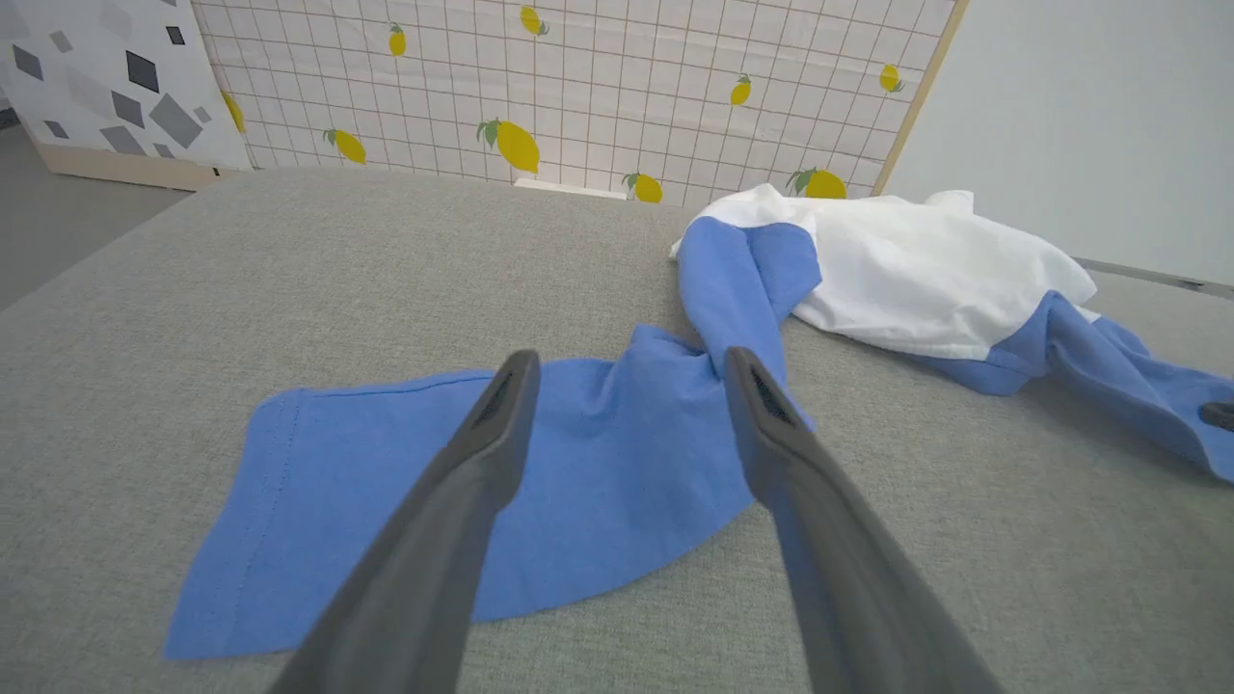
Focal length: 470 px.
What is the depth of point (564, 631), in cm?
15.6
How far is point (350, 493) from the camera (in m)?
0.18
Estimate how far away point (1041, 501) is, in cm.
20.9
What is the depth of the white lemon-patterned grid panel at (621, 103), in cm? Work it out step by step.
Physical size ≈ 125.4 cm
Edges: (239, 103), (921, 103)
Size in the image = 921 - 239 = 682 px
Distance from the camera = focal length * physical size / size in the image = 470 * 125.4 / 682 = 86.4 cm
